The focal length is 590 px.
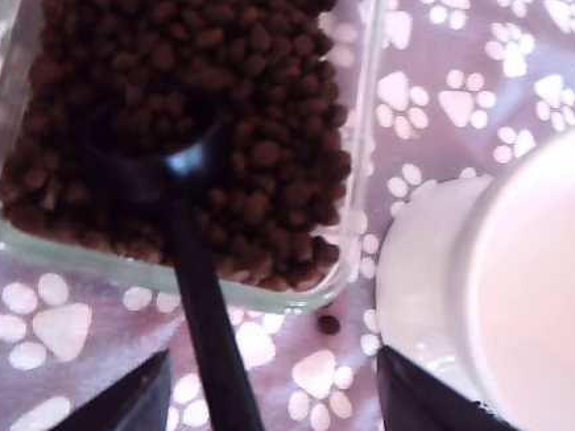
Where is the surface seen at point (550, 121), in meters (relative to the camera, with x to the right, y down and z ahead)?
(0.142, -0.050, 0.335)

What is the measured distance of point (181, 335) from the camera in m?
0.22

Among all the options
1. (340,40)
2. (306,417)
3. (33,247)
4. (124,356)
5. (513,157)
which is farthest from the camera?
(513,157)

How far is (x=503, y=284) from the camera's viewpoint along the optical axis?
0.803 ft

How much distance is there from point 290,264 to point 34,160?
0.280 feet

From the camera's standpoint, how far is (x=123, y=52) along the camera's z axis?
20.1 cm

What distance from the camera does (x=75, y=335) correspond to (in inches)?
8.07

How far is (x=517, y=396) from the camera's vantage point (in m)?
0.23

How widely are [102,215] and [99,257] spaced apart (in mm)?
34

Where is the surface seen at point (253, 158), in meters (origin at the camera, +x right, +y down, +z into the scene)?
(-0.011, -0.019, 0.195)

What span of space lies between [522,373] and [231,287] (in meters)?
0.13

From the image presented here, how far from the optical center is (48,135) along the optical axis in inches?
7.46

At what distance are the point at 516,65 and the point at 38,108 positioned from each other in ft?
0.82

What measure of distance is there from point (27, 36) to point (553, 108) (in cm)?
27.2

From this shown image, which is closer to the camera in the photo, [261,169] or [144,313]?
[261,169]

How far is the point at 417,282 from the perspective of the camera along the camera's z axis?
248 mm

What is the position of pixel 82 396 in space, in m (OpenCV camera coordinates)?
(-0.071, 0.063, 0.202)

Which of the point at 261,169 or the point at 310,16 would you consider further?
the point at 310,16

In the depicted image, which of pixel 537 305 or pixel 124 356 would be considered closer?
pixel 124 356

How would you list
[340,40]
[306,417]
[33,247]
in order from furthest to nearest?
[340,40]
[306,417]
[33,247]

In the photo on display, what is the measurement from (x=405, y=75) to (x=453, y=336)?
13.4 centimetres

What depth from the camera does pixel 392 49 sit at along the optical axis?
0.972 ft

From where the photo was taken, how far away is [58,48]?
19.2cm
